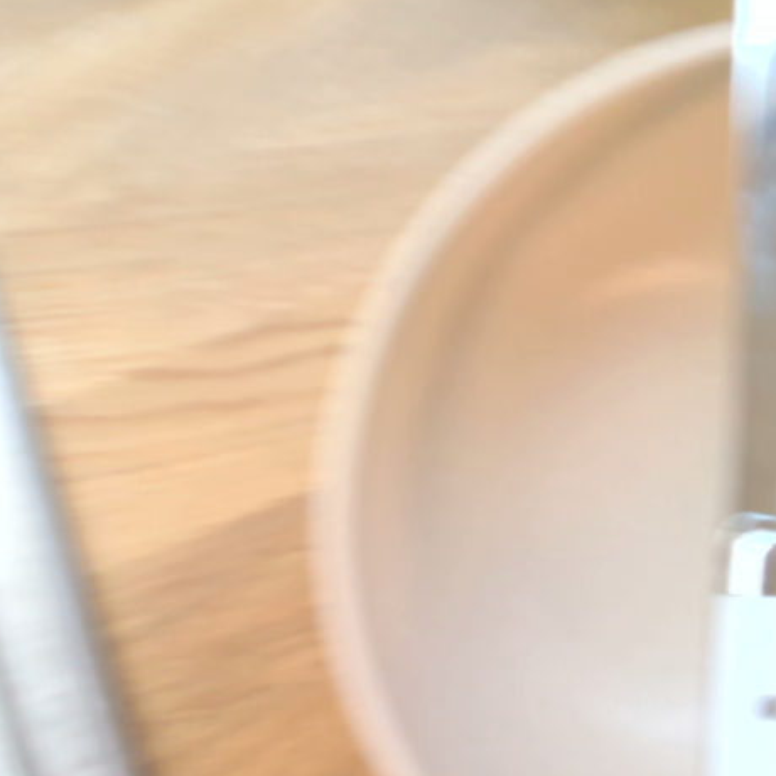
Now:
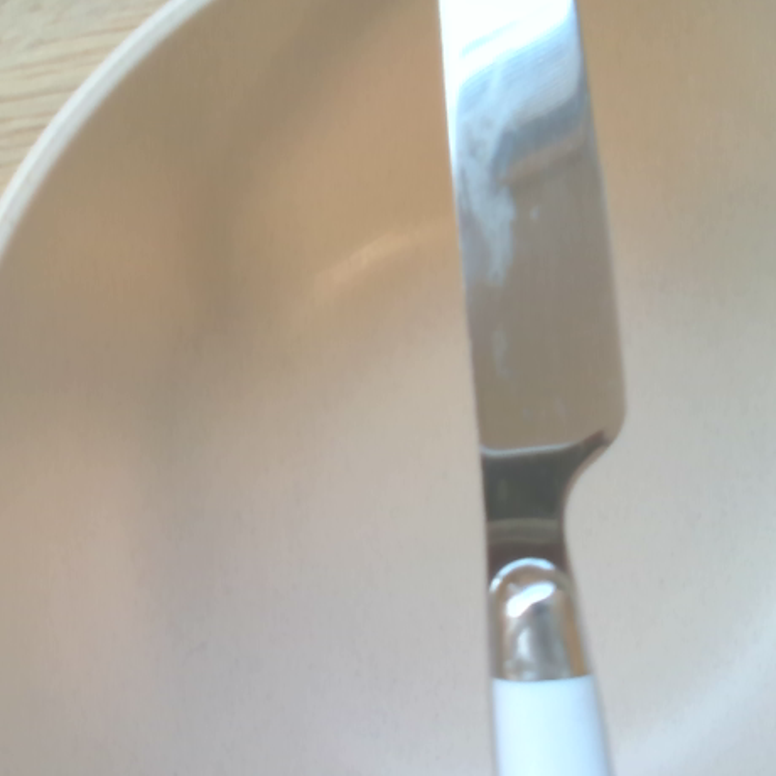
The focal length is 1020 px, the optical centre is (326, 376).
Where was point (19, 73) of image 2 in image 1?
[316, 132]
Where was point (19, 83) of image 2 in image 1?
[316, 140]
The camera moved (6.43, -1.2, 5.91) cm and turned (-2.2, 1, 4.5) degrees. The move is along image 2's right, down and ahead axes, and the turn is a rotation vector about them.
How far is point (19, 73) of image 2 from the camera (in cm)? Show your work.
Match in image 1: (316, 132)
Lens distortion: small
Corrected for the turn = (316, 132) rotated by (2.2, -1, -4.5) degrees = (277, 92)
Disparity in x = 277 - 19 = 258 px
Pixels from centre = 277 - 326 = -49 px
Depth = (focal length * move right - pixels from centre * move ahead) / disparity = (1020 * 6.43 - (-49) * 5.91) / 258 = (6558.6 - (-289.59)) / 258 = 6848.19 / 258 = 26.5 cm
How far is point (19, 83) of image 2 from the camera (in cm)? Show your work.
Match in image 1: (316, 140)
Lens distortion: small
Corrected for the turn = (316, 140) rotated by (2.2, -1, -4.5) degrees = (278, 100)
Disparity in x = 278 - 19 = 259 px
Pixels from centre = 278 - 326 = -48 px
Depth = (focal length * move right - pixels from centre * move ahead) / disparity = (1020 * 6.43 - (-48) * 5.91) / 259 = (6558.6 - (-283.68)) / 259 = 6842.28 / 259 = 26.4 cm
